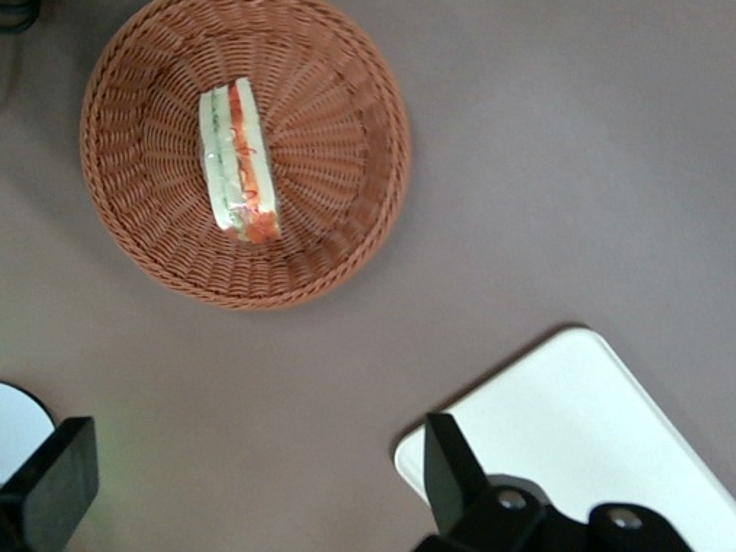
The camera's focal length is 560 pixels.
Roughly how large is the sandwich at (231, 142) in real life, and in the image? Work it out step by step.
True size ≈ 14.3 cm
Endpoints: (221, 86), (251, 242)
Apparent size = sqrt((251 - 221)^2 + (242 - 86)^2) = 159 px
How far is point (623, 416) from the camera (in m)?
0.602
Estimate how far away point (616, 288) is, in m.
0.565
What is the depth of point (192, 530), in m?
0.689
